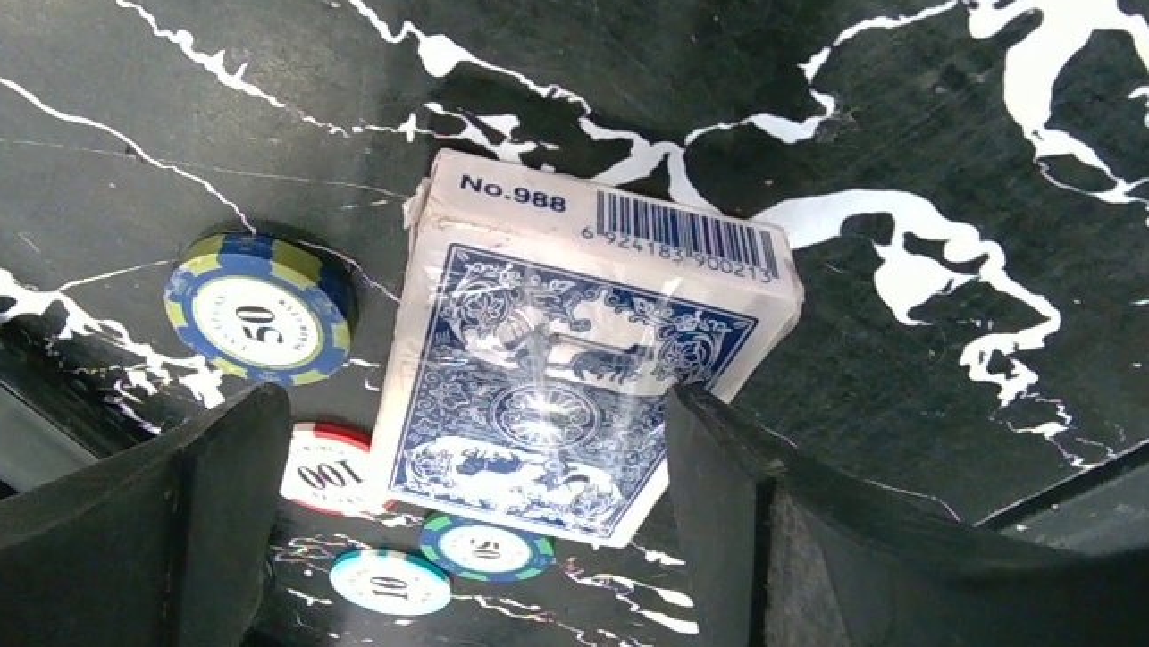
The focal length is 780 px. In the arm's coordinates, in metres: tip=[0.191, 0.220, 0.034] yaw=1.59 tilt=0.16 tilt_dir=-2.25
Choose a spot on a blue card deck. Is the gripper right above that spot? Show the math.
Blue card deck: at (567, 394)
Going straight down, the gripper lands at: (476, 386)
Gap right in the image ~ 0.018 m
Gap up in the image ~ 0.000 m
Image right, in the arm's axes = (cos(yaw), sin(yaw)) = (cos(1.59), sin(1.59)) = (-0.019, 1.000)
Image up, in the arm's axes = (-sin(yaw), cos(yaw)) = (-1.000, -0.019)
Move = gap right * image right + gap up * image up = 0.018 * (-0.019, 1.000) + 0.000 * (-1.000, -0.019) = (0.000, 0.018) m
New position = tip + move = (0.191, 0.220) + (0.000, 0.018) = (0.191, 0.238) m
Length of the move = sqrt(0.000**2 + 0.018**2) = 0.018 m
Lined up (within 0.02 m)? 0.018 < 0.02, so yes
